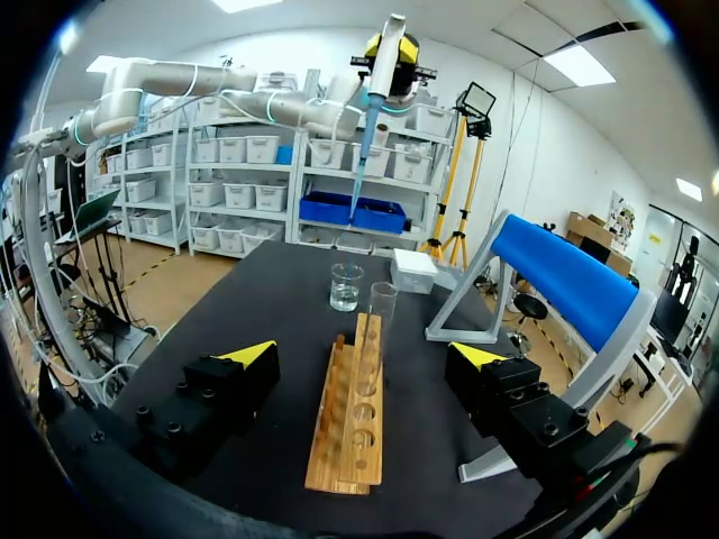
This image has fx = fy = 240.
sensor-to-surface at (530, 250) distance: 0.8 ft
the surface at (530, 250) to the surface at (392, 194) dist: 7.2 ft
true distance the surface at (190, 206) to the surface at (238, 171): 2.1 ft
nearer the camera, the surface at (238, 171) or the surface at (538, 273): the surface at (538, 273)
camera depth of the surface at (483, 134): 5.2 ft
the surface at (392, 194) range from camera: 7.6 ft
